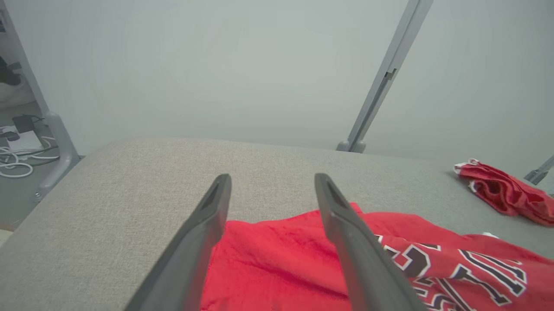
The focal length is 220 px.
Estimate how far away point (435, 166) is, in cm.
49.4
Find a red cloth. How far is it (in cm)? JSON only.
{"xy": [512, 197], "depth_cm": 35.8}
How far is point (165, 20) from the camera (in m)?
0.50
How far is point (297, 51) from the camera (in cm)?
58.1
